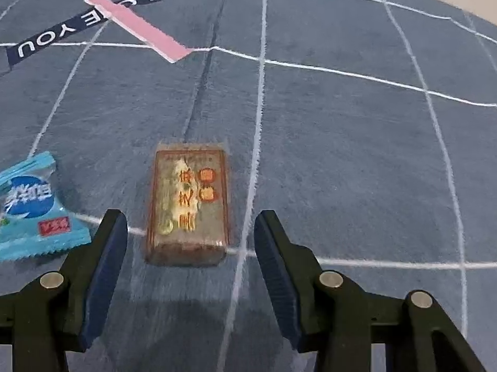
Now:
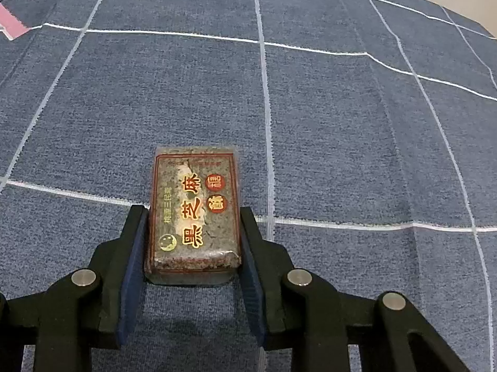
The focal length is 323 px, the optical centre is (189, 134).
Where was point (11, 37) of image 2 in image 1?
[169, 58]
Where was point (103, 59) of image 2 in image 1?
[302, 102]
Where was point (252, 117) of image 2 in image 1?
[440, 173]
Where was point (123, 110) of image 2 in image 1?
[346, 166]
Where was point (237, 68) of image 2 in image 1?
[418, 119]
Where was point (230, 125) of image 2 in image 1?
[429, 181]
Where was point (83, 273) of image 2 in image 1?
on the gripper
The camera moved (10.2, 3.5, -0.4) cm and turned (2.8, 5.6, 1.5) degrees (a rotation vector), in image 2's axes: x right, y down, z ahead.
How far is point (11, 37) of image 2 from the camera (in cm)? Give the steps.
In image 1: (169, 58)
Lens distortion: too large to triangulate
Depth ~ 21.3 cm
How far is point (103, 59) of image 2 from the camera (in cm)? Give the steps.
In image 1: (302, 102)
Lens distortion: too large to triangulate
Depth ~ 19.3 cm
